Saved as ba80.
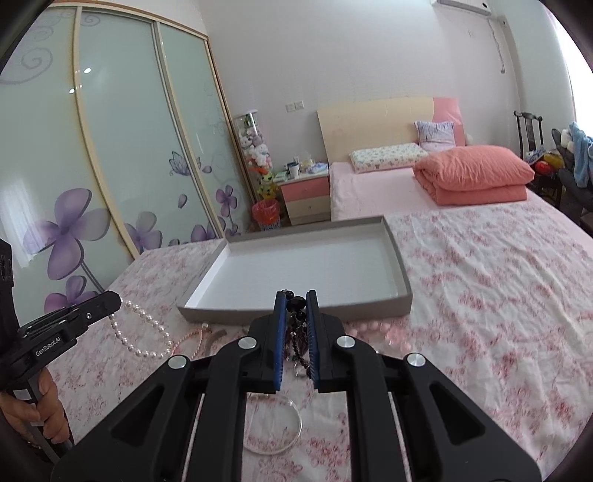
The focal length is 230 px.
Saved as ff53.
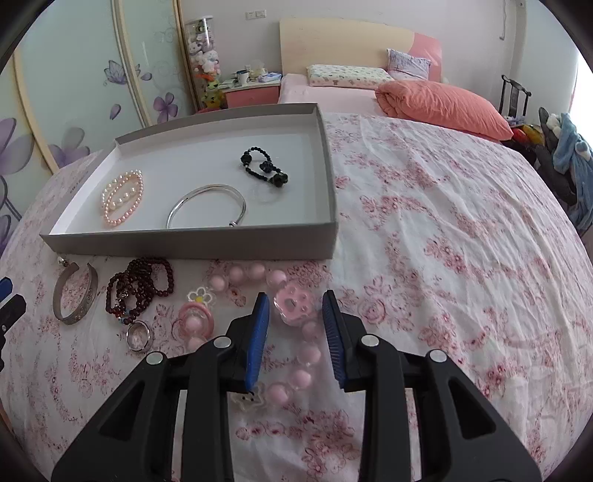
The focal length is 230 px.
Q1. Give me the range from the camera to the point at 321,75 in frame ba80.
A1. Approximately 1.76 meters.

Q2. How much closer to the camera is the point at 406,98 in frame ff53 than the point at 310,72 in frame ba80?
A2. 0.98 meters.

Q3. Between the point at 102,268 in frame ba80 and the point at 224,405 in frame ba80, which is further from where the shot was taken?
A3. The point at 102,268 in frame ba80.

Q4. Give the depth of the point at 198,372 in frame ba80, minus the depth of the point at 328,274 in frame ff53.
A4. -0.08 meters.

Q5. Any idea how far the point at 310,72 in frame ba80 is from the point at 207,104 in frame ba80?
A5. Approximately 1.01 meters.

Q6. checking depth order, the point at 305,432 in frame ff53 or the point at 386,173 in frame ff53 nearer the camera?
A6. The point at 305,432 in frame ff53.

